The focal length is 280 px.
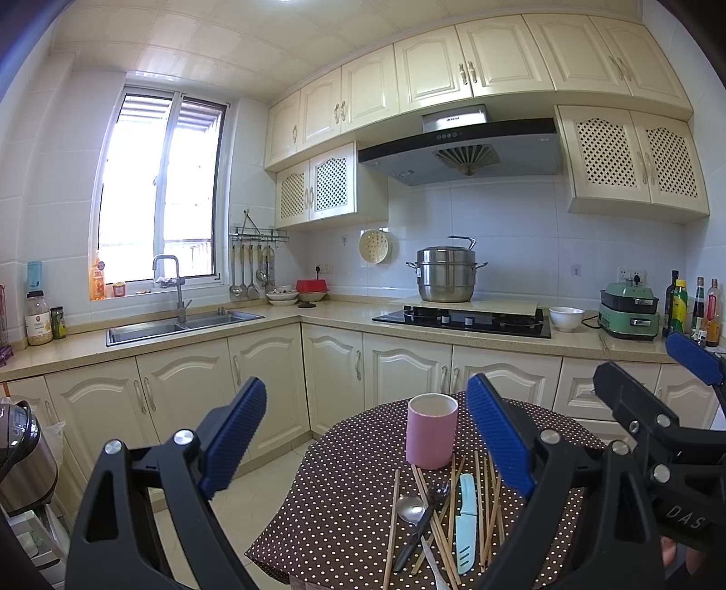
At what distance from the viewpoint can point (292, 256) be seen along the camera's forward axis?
203.2 cm

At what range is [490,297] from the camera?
4.454ft

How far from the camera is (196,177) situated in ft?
4.801

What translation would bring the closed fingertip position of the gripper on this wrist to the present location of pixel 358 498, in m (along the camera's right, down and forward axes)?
(-0.009, 0.254, 0.209)

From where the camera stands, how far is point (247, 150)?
163.0cm

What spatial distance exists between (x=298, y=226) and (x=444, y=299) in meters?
1.163

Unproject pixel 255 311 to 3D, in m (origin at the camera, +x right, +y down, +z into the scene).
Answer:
(-0.629, 0.047, 1.529)

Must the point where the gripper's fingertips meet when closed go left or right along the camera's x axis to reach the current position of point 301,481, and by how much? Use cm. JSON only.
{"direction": "left", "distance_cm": 10.1}

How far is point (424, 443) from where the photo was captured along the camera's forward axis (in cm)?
39.9

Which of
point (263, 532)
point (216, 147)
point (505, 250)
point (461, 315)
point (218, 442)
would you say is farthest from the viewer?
point (216, 147)

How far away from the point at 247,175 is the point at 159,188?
632 mm

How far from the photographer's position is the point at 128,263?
116.7 cm

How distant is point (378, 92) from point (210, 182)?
3.989 ft

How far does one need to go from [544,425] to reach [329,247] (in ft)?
5.984

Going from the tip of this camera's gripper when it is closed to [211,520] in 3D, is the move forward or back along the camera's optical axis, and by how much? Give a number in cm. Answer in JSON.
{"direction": "back", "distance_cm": 8.7}

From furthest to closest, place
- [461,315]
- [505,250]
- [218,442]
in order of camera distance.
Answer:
[505,250]
[461,315]
[218,442]

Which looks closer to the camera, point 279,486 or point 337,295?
point 279,486

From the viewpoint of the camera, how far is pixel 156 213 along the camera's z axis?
1.248m

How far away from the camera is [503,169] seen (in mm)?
1183

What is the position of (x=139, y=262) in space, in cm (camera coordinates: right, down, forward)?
(-131.5, -23.8, 122.0)

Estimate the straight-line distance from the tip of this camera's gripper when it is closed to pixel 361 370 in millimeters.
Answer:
1144

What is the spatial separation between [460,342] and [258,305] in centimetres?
132.5

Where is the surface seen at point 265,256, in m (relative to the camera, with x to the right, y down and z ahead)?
(-0.687, -0.325, 1.840)

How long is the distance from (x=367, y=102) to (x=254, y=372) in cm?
148.4

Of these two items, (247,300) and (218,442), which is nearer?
(218,442)

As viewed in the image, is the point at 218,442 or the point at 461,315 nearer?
the point at 218,442

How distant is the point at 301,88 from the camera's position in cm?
147.8
